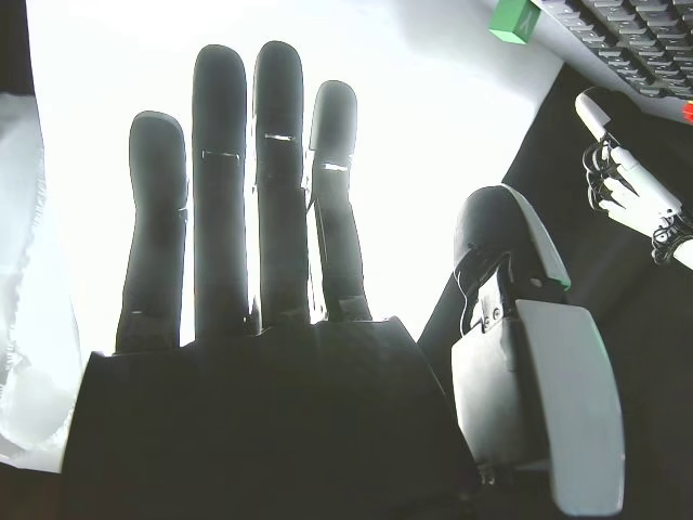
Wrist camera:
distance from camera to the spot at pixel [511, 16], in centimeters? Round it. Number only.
27
